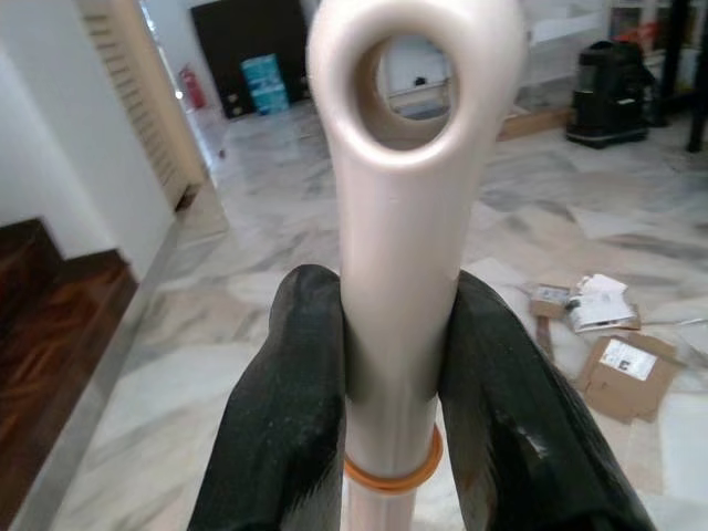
Looking at point (600,397) and the cream broom handle at (398,166), the one further back is point (600,397).
In the real scene, the cream broom handle at (398,166) and point (600,397) are separated by 103.0 cm, point to point.
The estimated depth of point (409,382) from the camera is 8.4 cm.
Along the camera's viewing axis, point (631,293) is 116.5 cm out.
From point (409,382) to point (43,502) it is 117.6 cm.
Point (631,293) lies at a distance from point (678,342) of about 18.5 cm.
